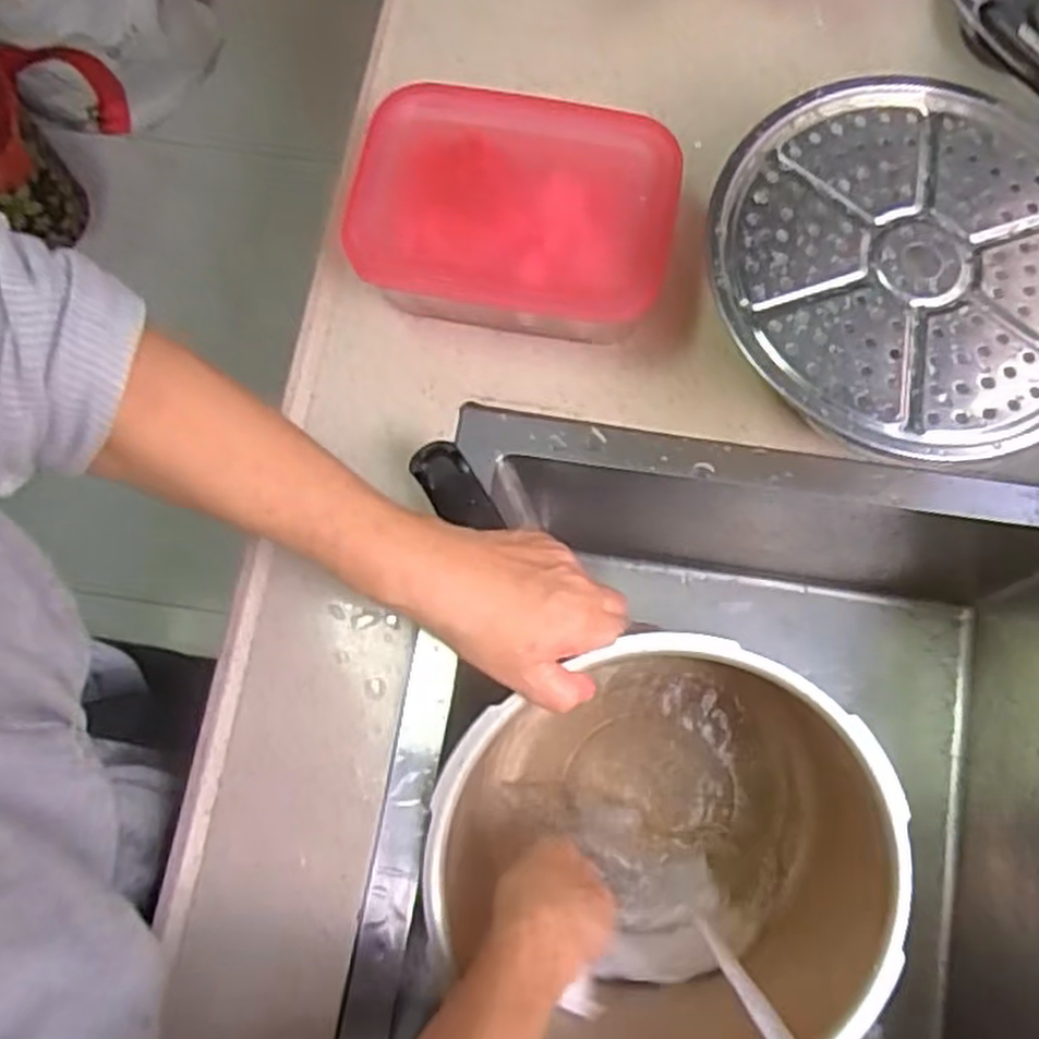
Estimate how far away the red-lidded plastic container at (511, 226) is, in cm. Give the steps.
Endpoints: (347, 186), (674, 244)
Real size: about 19.7 cm
Size in the image = sqrt((674 - 347)^2 + (244 - 186)^2) = 332 px
Focal length: about 850 px
Depth = focal length * real size / size in the image = 850 * 19.7 / 332 = 50.4 cm
